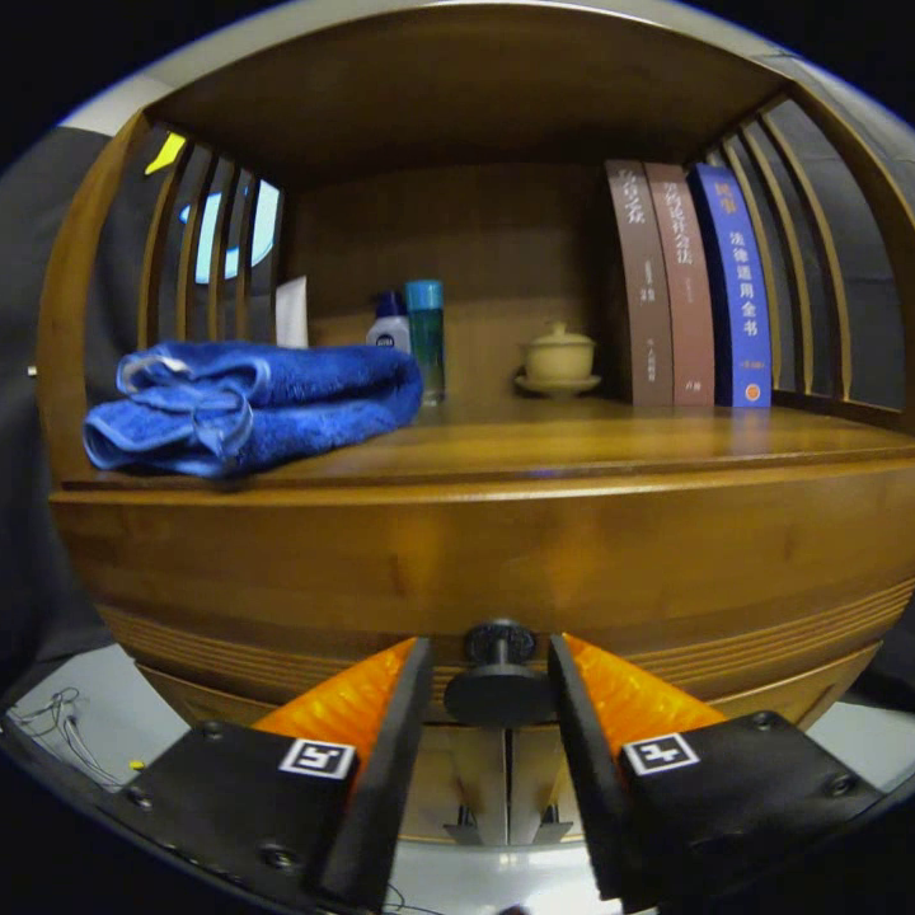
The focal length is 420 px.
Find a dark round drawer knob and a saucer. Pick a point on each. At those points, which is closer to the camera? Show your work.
Dark round drawer knob: pixel (498, 686), depth ≈ 11.9 cm
Saucer: pixel (558, 389), depth ≈ 38.6 cm
Compare the depths: 11.9 < 38.6
Closer to the camera: dark round drawer knob
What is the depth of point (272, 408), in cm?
17.6
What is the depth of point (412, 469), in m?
0.152
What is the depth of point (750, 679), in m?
0.151
